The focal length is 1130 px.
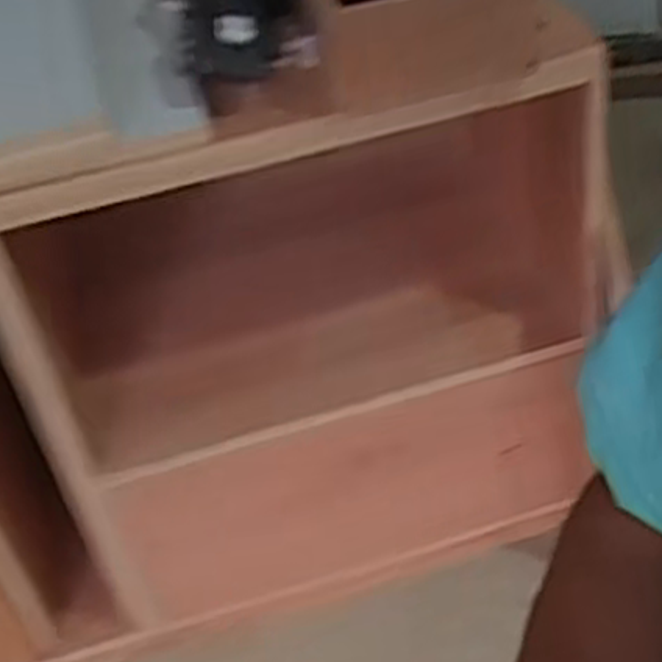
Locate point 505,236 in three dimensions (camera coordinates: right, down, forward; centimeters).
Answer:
(24.1, -13.1, 155.7)

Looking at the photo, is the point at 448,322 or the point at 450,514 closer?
the point at 448,322

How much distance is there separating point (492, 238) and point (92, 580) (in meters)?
0.71

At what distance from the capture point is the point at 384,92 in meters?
1.10

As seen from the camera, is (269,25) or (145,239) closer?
(269,25)

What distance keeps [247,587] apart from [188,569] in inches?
4.44

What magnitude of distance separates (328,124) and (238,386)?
41.8 cm

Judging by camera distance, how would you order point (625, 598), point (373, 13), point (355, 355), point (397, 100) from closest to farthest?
point (625, 598), point (373, 13), point (397, 100), point (355, 355)

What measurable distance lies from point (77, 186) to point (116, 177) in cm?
3.8

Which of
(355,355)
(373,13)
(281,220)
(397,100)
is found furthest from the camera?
(281,220)

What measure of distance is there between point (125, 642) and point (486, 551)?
52.2 cm

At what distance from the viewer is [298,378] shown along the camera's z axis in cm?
142.4

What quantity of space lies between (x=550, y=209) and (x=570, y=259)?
7.8cm

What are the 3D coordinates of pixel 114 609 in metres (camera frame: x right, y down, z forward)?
(-0.295, 0.381, 1.567)

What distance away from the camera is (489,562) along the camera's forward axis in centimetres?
161.4

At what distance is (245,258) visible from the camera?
1645 millimetres

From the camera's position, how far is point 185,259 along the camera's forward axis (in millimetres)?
1565

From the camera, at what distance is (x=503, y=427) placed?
148.1 centimetres

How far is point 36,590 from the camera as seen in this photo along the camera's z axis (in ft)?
5.02

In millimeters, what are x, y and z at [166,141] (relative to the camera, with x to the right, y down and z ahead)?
(-158, -183, 1107)

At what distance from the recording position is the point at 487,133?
1453mm

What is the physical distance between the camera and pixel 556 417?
4.913 feet

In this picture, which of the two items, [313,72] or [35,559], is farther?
[35,559]
